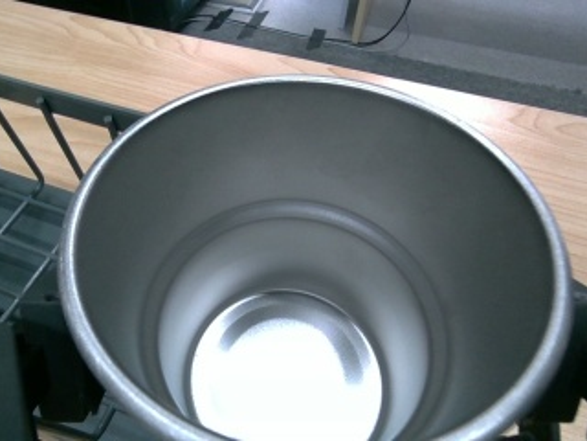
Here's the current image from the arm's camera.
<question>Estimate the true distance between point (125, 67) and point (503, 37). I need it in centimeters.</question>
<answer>164.8 cm</answer>
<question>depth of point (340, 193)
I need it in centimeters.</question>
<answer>8.8 cm</answer>
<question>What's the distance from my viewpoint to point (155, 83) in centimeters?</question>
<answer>29.3 cm</answer>
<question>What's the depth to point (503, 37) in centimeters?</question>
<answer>155.6 cm</answer>
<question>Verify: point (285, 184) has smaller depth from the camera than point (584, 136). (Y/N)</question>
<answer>Y</answer>
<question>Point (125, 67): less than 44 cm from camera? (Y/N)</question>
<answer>Y</answer>
